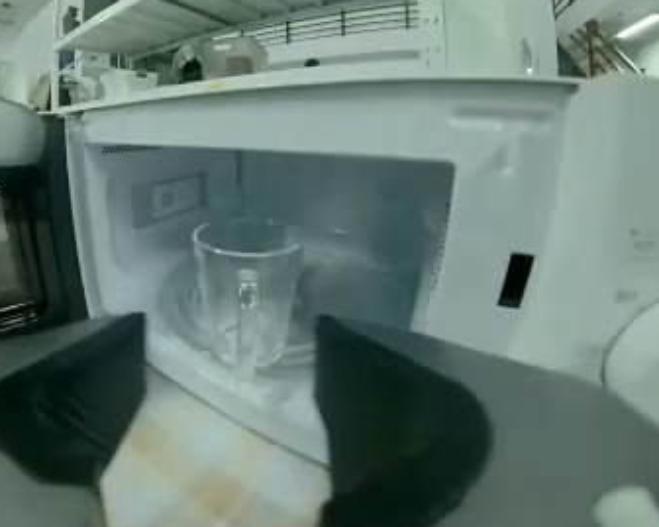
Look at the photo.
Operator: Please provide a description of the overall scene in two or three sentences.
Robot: A two-jawed gripper with dark tips is positioned in front of a white microwave oven, inside which a clear glass mug rests. A checked cloth or surface in pale yellow and white is visible between the jaws. White shelving holding various items stands above and behind the appliance.
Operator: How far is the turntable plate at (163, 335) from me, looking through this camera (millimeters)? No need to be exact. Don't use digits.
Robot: two hundred fifty-two millimetres
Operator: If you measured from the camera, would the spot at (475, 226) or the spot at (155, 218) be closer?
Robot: the spot at (475, 226)
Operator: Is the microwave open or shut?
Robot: The microwave is open.
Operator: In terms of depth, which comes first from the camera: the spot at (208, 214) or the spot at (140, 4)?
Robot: the spot at (208, 214)
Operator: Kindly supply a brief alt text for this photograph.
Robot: Gripper facing a glass mug in a microwave
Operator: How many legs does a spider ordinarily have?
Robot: Eight legs
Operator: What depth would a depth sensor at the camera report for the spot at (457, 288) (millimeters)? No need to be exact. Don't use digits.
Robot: one hundred thirty millimetres
